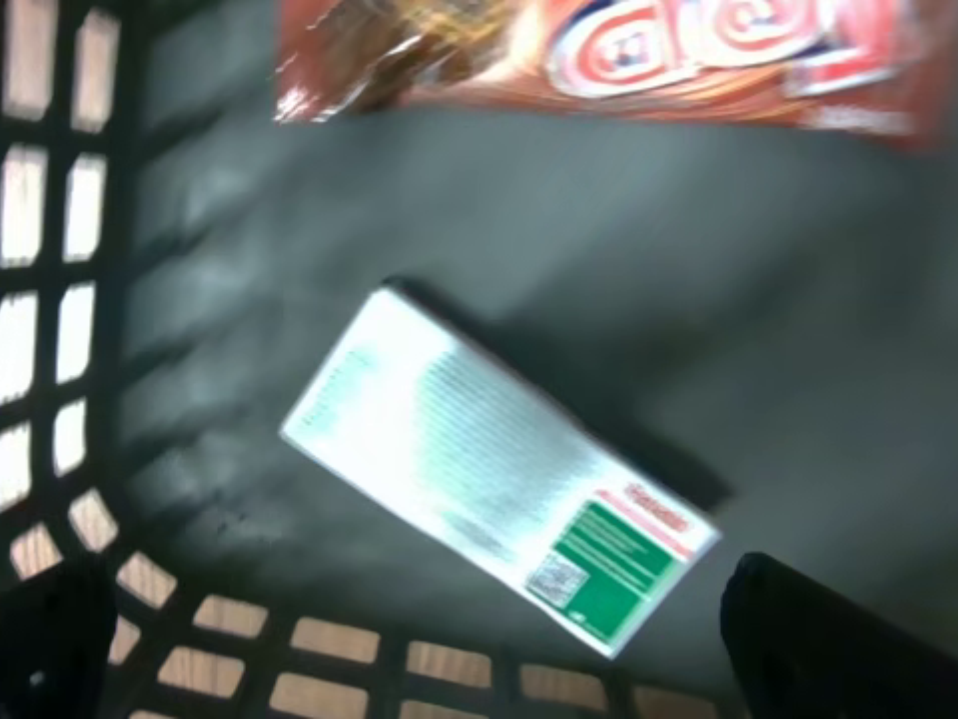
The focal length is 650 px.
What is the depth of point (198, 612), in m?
0.223
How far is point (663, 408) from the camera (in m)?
0.203
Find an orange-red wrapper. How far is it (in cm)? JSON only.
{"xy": [797, 62], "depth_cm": 15.9}
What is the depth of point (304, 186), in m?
0.194
